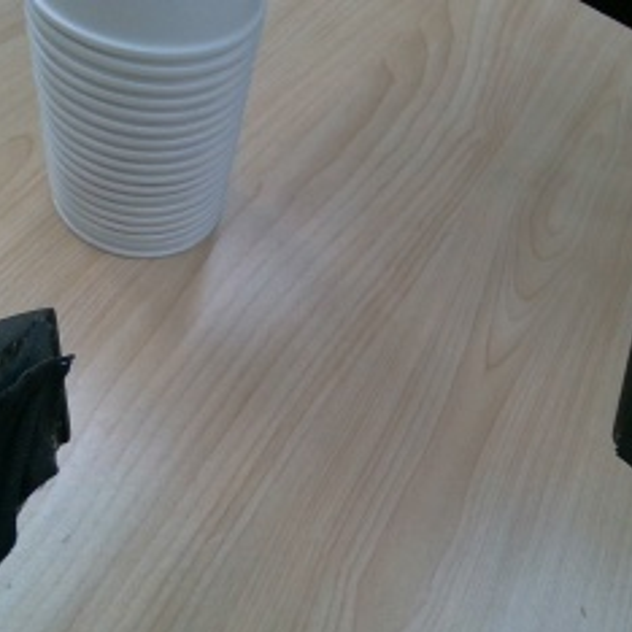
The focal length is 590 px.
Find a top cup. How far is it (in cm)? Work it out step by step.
Pixel: (147, 31)
Opposite edges: (63, 31), (249, 31)
Span in the image = 249 - 63 = 186 px
Actual span: about 5.2 cm
Depth = focal length * actual span / span in the image = 590 * 5.2 / 186 = 16.5 cm
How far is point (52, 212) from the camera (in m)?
0.239
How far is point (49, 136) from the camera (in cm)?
20.3
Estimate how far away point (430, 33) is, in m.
0.372
